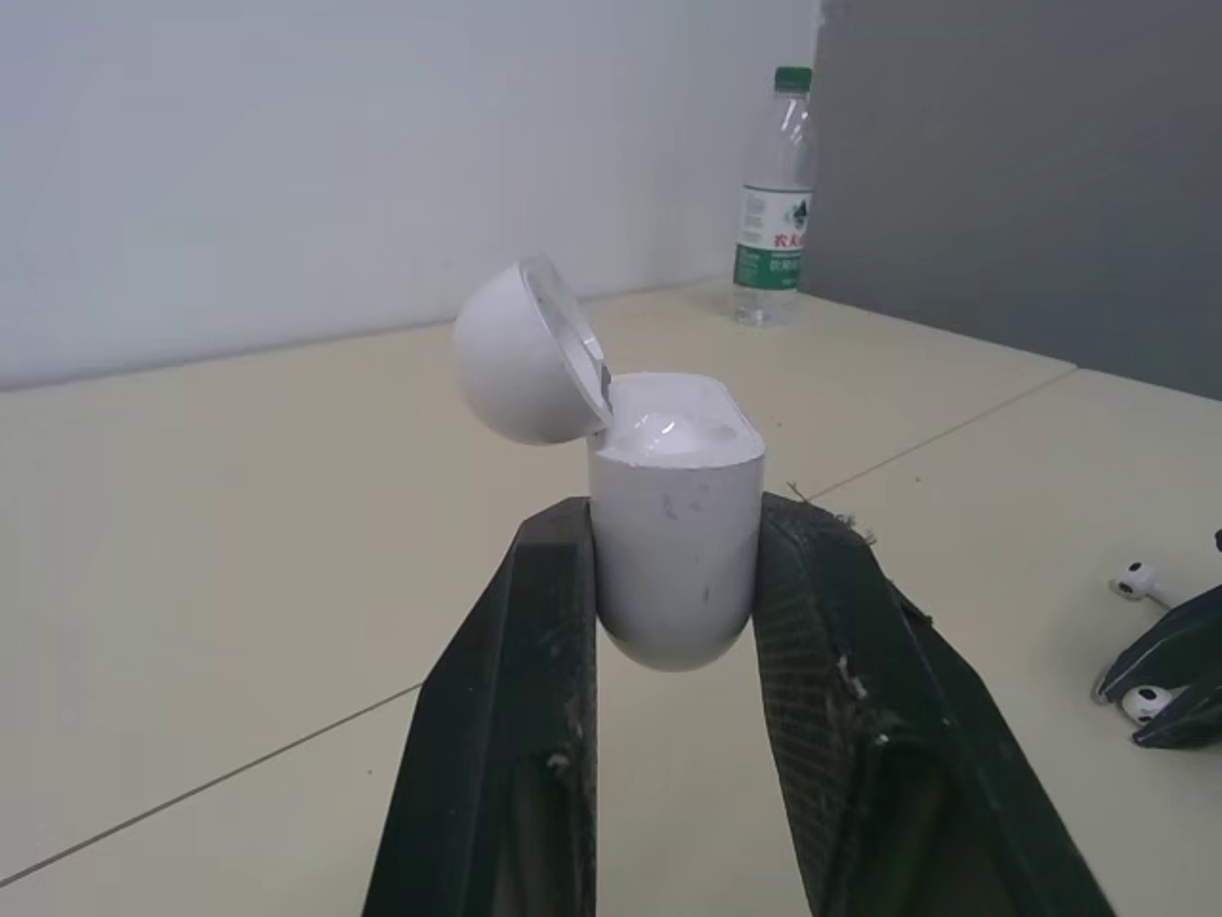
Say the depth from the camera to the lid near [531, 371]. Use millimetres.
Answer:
78 millimetres
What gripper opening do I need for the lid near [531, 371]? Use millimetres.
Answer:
16 millimetres
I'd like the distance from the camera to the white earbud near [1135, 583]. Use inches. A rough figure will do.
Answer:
13 inches
